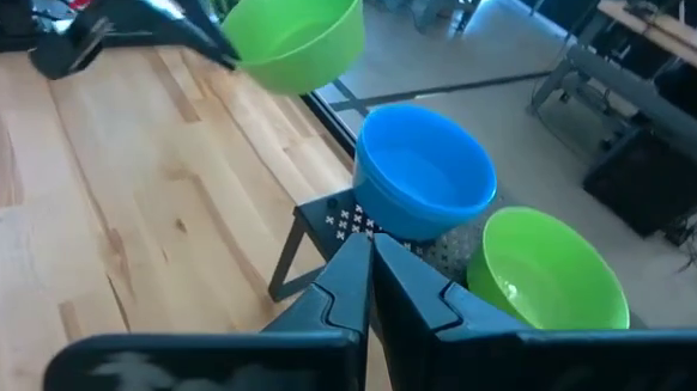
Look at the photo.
Tell me the distance from the camera to the surface at [551, 127].
1. 5 feet
2. 9 feet
3. 16 feet

2

Would you say the surface at [696, 105] or the surface at [362, 129] is farther from the camera?
1. the surface at [696, 105]
2. the surface at [362, 129]

1

Compare the depth of the surface at [488, 109] and the surface at [327, 62]. Which is farther?
1. the surface at [488, 109]
2. the surface at [327, 62]

1

